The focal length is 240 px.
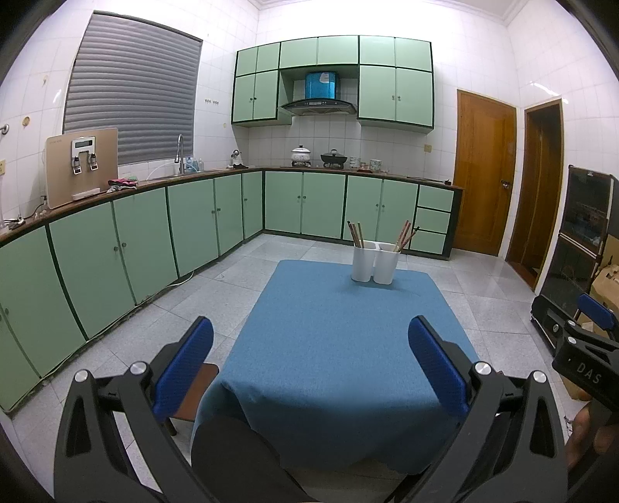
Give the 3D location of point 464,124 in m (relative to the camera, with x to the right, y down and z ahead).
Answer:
(1.854, -1.563, 2.103)

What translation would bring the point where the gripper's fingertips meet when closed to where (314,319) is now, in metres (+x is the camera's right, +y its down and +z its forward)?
(0.009, 0.134, 0.460)

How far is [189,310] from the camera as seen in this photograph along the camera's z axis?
1.35 meters

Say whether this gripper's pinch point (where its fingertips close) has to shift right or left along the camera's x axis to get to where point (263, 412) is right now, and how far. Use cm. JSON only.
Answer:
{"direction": "left", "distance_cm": 9.2}

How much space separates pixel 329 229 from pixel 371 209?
1.676 ft

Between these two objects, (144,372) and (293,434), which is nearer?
(144,372)

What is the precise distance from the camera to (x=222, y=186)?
190.4cm

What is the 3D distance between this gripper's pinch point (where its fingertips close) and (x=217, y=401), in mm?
415

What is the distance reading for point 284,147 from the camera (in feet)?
9.56

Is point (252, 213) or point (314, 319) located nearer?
point (314, 319)

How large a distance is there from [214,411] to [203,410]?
2.5 cm

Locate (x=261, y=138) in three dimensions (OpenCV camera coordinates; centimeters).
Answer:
(-68.7, -158.3, 295.9)

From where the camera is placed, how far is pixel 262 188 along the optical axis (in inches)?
102.83

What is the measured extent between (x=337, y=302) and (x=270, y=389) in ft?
1.11

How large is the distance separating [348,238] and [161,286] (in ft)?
6.18

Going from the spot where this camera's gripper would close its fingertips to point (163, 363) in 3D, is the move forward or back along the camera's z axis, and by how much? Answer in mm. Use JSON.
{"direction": "back", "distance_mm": 56}

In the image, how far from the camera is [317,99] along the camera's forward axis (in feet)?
7.01

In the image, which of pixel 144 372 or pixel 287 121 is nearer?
pixel 144 372

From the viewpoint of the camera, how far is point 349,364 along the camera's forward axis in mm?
453

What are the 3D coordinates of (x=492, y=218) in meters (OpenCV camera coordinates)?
(2.346, -0.459, 2.388)

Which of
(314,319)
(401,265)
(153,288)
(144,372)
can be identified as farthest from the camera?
(401,265)

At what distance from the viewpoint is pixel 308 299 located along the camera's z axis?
679mm

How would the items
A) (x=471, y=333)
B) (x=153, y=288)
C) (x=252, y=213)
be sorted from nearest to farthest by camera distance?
(x=471, y=333) → (x=153, y=288) → (x=252, y=213)

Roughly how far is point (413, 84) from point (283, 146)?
5.968 feet

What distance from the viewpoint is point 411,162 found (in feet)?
8.26

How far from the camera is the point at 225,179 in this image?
1.93 m

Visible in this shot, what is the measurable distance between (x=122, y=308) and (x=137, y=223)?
1.771ft
